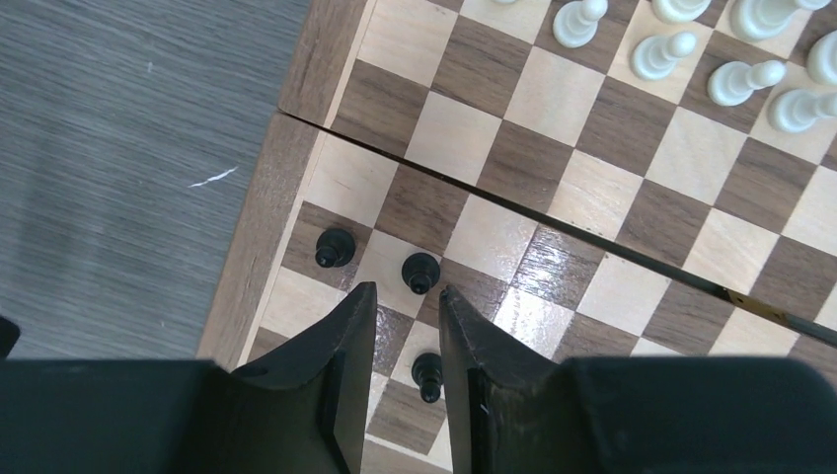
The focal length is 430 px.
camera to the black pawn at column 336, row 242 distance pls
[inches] 6.6 inches.
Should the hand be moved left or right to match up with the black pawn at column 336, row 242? Left.
